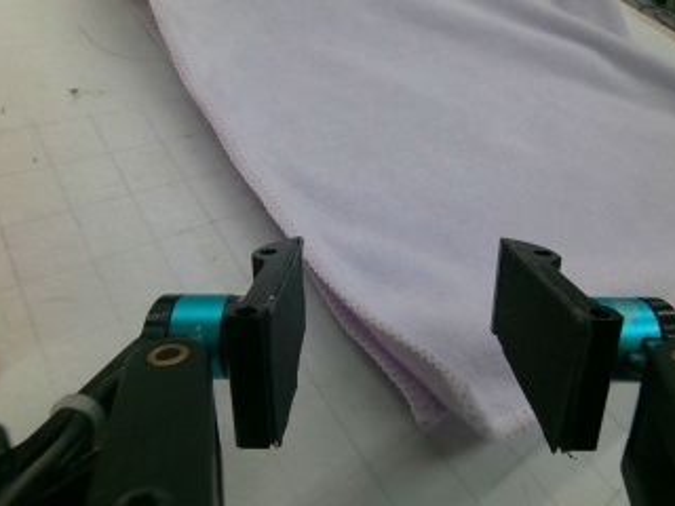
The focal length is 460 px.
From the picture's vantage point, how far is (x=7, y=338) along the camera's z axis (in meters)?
0.127

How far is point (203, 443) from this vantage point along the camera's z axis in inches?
2.10

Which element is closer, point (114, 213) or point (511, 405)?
point (511, 405)

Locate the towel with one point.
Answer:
[458, 138]

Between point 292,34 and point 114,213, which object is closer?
point 114,213

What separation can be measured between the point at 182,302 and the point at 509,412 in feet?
0.307

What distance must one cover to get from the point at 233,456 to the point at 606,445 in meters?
0.114

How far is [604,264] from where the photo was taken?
18.5 centimetres

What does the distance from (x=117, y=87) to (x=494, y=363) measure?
190mm

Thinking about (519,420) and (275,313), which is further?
(519,420)

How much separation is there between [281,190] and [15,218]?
3.41 inches

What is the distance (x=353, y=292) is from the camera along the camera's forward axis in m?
0.142

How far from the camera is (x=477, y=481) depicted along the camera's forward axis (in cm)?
12.6

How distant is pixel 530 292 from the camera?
0.286ft

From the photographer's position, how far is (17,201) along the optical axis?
0.155 metres

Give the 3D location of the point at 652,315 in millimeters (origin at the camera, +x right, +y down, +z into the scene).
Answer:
(54, 11, 76)

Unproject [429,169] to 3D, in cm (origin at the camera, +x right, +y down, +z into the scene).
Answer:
(3.9, -3.5, 19.2)

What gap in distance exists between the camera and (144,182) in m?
0.172
